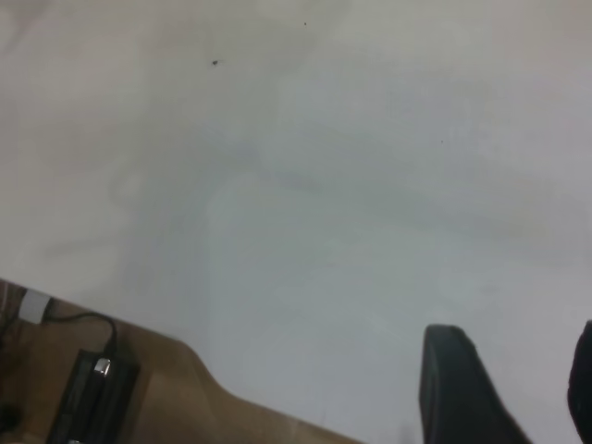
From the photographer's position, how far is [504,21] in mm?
498

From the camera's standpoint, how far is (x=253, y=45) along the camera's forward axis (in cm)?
51.8

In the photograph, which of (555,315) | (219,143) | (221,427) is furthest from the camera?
(221,427)

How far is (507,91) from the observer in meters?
0.474

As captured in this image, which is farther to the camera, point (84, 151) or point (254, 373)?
point (84, 151)

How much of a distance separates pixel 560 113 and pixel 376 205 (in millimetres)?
168

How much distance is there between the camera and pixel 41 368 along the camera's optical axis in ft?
4.118

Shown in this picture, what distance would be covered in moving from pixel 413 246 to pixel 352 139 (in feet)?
0.347

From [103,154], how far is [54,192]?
0.174 feet

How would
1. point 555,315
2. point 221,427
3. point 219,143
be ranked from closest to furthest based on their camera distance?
point 555,315 → point 219,143 → point 221,427

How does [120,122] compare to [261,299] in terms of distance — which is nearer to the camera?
[261,299]

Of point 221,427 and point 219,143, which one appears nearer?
point 219,143

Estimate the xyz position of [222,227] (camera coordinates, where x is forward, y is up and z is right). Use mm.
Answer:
(461, 0, -56)

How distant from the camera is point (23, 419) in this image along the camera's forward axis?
1226 millimetres

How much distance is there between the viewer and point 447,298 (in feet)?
1.382

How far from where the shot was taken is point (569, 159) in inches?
17.64

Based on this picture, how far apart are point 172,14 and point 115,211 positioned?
204 mm

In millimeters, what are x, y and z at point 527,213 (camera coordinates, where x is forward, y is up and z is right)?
(437, 10, 182)

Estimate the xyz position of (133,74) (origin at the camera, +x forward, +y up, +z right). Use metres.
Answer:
(0.522, 0.141, -0.145)

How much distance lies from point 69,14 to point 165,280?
295 mm

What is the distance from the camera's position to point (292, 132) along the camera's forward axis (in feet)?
1.587

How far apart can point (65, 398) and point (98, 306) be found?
0.834 metres

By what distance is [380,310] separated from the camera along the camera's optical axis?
42.4 cm
